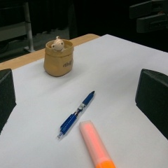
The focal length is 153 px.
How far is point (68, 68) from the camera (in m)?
0.427
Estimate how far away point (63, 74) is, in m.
0.427
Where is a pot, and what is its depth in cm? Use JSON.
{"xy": [59, 57], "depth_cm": 38.9}
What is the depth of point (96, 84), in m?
0.396
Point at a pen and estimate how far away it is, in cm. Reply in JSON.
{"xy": [75, 114], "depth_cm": 30.2}
